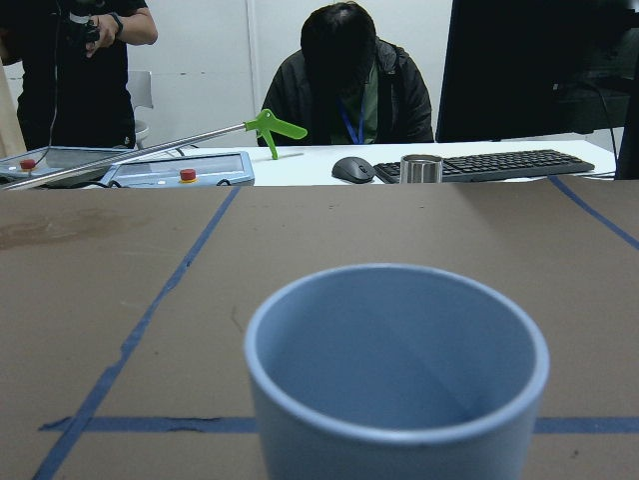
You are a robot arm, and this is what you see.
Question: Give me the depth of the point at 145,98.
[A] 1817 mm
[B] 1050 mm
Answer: [A] 1817 mm

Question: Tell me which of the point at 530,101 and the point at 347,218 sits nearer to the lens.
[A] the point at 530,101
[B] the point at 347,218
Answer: [B] the point at 347,218

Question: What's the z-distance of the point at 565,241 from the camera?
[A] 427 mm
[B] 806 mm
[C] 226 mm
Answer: [A] 427 mm

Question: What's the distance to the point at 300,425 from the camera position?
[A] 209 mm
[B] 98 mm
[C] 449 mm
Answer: [B] 98 mm

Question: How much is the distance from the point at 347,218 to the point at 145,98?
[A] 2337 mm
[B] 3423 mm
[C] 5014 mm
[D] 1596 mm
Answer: [D] 1596 mm

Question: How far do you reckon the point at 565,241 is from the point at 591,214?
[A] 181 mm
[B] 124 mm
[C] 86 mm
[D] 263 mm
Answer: [C] 86 mm

